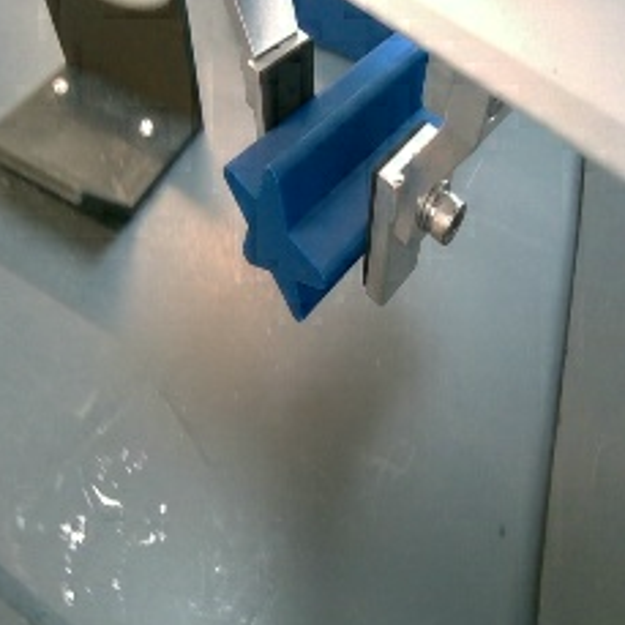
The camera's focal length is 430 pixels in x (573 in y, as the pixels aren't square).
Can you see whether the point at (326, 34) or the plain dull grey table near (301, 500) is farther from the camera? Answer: The point at (326, 34) lies farther out.
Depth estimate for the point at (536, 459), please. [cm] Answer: 20.1 cm, roughly.
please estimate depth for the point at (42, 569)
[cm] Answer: 17.3 cm.
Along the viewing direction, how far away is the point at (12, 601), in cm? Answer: Looks like 16.8 cm.
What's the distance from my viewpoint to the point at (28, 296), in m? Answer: 0.231 m.
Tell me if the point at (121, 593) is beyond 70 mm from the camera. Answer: yep
